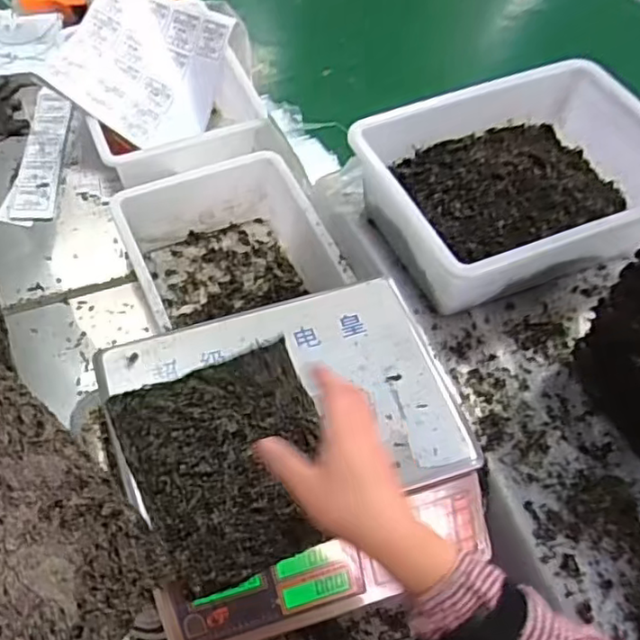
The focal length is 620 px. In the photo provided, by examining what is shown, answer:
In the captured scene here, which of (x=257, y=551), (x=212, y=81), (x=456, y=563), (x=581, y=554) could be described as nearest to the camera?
(x=456, y=563)

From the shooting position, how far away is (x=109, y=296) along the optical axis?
37.98 inches

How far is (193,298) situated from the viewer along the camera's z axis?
0.968 m

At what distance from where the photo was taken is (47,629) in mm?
321

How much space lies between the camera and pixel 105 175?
3.643 feet

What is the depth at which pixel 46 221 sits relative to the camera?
3.442 ft

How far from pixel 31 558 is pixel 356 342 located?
1.255ft

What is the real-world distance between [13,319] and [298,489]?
0.686m

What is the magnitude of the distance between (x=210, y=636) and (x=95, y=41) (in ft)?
3.438

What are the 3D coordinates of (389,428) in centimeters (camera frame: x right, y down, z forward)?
(6.4, 10.7, 58.7)

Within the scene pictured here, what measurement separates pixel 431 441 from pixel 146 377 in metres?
0.279

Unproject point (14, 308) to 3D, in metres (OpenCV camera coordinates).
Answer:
(-0.473, -0.015, 0.926)

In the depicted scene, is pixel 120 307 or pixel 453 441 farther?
pixel 120 307

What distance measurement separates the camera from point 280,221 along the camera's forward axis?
1.037 metres

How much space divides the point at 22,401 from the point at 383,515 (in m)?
0.265

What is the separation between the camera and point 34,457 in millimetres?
393

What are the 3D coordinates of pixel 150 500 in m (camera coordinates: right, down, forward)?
(-0.148, 0.158, 0.505)

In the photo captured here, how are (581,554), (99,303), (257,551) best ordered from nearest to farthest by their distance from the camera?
1. (257,551)
2. (581,554)
3. (99,303)

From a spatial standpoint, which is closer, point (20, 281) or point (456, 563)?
point (456, 563)

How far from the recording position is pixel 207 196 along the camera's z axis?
1.021 metres

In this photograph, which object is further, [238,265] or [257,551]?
[238,265]

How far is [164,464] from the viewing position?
51.8cm

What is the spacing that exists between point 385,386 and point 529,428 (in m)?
0.213
